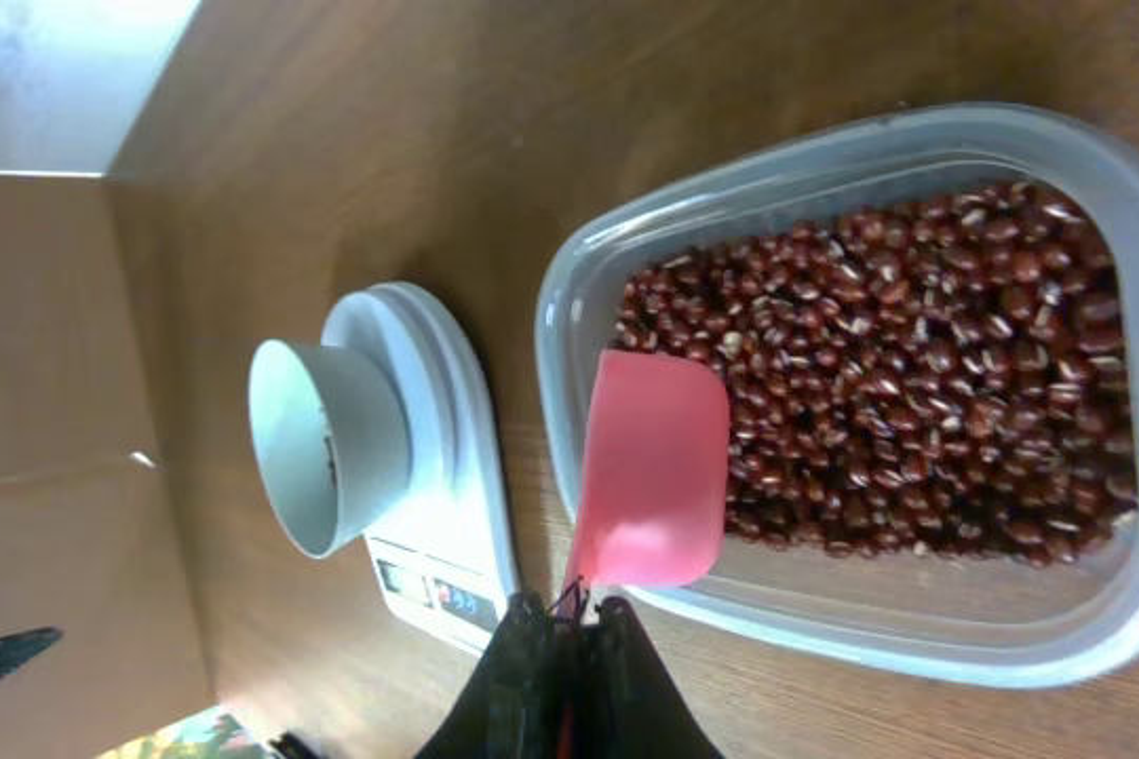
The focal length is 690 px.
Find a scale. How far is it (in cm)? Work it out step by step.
Pixel: (437, 540)
Edges: (387, 283), (464, 648)
Size in the image = √((464 − 387)² + (648 − 283)²) = 373 px
Actual size ≈ 22.1 cm
Depth = focal length × actual size ÷ size in the image = 690 × 22.1 ÷ 373 = 40.9 cm
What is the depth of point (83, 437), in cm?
96.3
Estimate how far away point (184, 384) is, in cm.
85.5
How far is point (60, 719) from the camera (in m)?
0.929
